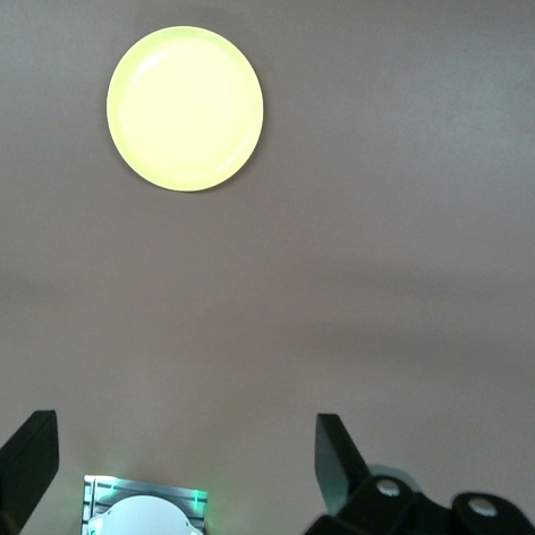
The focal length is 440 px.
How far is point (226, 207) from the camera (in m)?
0.563
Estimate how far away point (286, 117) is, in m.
0.530
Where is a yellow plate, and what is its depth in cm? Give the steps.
Location: (184, 98)
Endpoints: (184, 26), (184, 190)
Size in the image = 190 - 26 = 164 px
Physical size ≈ 18.7 cm
Depth = focal length × physical size / size in the image = 440 × 18.7 / 164 = 50.2 cm
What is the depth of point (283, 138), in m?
0.538
